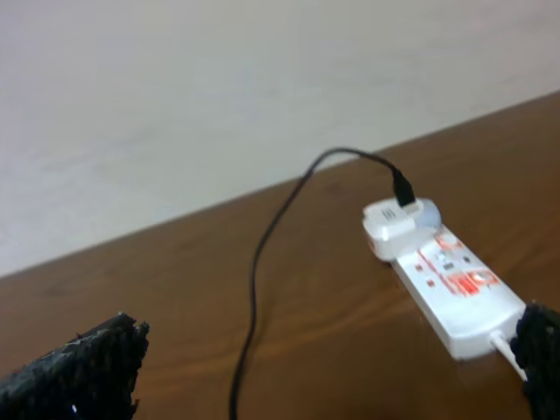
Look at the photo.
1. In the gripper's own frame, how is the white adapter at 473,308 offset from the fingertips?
Right: 11.4 centimetres, down: 11.2 centimetres, forward: 15.2 centimetres.
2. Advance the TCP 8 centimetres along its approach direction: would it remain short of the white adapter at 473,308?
Yes.
